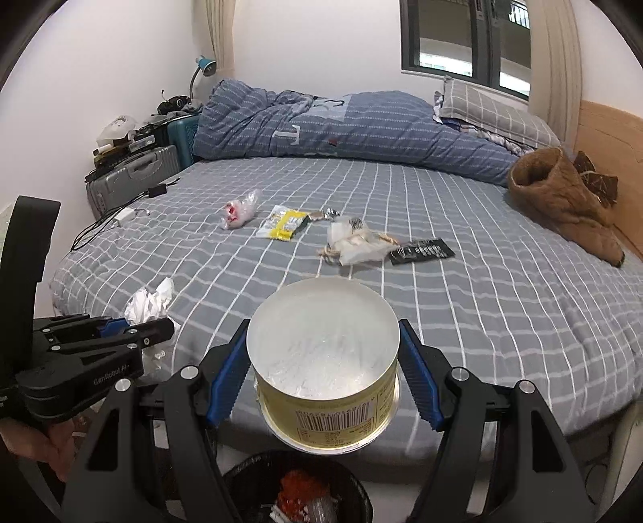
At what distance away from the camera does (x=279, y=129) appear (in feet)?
3.10

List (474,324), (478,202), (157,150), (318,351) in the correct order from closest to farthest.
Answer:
(318,351), (474,324), (478,202), (157,150)

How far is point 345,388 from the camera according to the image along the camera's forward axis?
7.6 centimetres

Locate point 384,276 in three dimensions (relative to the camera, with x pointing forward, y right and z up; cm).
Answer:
(36.5, 8.6, -2.2)

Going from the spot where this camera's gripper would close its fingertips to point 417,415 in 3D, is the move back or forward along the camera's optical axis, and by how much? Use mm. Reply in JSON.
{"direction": "forward", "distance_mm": 71}

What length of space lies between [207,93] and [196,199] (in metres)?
1.07

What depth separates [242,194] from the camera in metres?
0.67

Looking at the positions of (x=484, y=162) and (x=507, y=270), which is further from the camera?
(x=484, y=162)

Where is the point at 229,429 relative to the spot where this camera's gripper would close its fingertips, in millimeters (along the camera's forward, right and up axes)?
(90, -113, -153)

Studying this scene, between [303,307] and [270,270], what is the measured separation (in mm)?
286

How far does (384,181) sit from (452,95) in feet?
1.93

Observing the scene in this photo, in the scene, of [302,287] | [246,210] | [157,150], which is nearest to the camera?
[302,287]

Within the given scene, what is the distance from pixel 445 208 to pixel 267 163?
71.7 centimetres

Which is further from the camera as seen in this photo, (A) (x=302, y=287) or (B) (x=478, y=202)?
(B) (x=478, y=202)

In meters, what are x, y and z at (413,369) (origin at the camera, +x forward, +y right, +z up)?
(0.081, 0.032, -0.039)

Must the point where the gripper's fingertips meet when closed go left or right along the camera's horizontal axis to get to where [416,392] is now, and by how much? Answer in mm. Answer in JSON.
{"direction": "right", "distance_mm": 31}

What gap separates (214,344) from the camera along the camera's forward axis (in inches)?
10.37

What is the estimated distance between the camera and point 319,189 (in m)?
0.69

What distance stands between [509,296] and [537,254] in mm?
207

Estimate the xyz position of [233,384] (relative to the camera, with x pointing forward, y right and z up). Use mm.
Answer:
(77, -34, -44)

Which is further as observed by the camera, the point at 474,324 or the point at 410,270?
the point at 410,270

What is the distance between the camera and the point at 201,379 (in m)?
0.07

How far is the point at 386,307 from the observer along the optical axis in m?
0.10

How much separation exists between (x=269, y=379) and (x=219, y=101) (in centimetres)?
115.1

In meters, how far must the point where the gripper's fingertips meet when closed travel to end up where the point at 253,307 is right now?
0.21

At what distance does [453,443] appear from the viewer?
0.138ft

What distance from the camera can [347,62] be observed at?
1.00 metres
